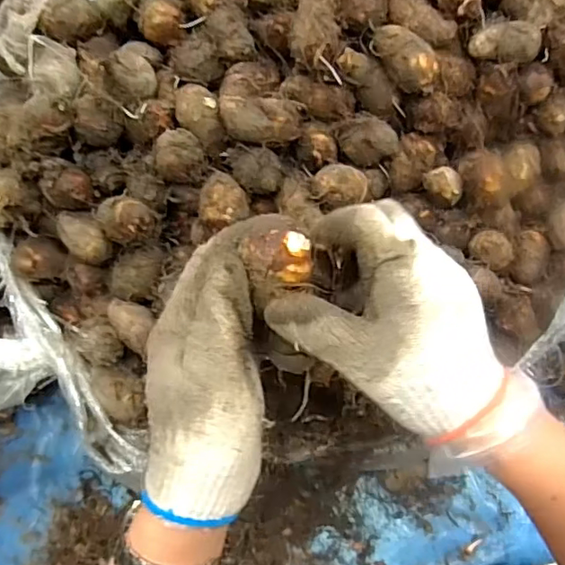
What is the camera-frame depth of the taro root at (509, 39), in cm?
45.3
